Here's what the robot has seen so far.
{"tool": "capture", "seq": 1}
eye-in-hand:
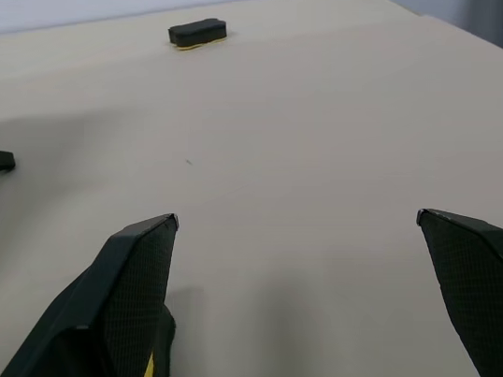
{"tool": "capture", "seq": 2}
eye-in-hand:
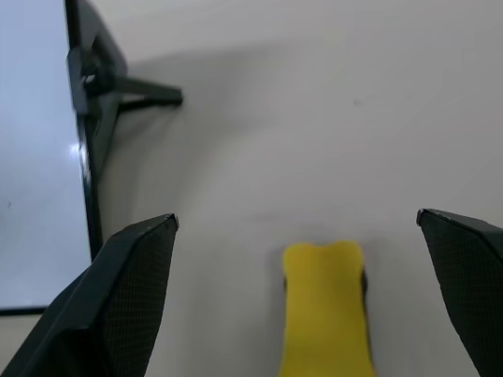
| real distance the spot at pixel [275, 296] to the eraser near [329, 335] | 39 millimetres |
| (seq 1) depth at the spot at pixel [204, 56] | 437 millimetres |
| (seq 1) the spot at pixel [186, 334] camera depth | 161 millimetres |
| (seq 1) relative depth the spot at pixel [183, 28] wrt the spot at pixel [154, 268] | 372 millimetres |
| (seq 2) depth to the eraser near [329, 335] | 147 millimetres |
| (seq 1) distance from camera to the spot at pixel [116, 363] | 64 millimetres |
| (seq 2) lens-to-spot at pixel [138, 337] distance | 74 millimetres |
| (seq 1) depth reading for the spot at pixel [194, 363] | 151 millimetres |
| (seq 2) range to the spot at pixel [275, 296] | 181 millimetres |
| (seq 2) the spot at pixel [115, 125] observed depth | 277 millimetres |
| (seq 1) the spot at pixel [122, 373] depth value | 66 millimetres |
